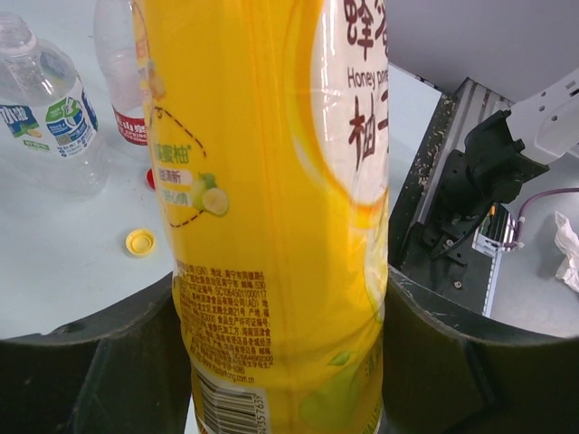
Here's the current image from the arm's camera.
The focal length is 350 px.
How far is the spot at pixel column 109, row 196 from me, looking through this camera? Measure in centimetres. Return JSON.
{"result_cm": 41.9}
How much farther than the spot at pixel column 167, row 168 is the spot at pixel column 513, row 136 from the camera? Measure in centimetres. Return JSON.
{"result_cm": 31.1}
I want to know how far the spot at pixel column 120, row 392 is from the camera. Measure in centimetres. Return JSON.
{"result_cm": 6.9}
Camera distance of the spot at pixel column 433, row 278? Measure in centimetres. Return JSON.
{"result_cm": 45.7}
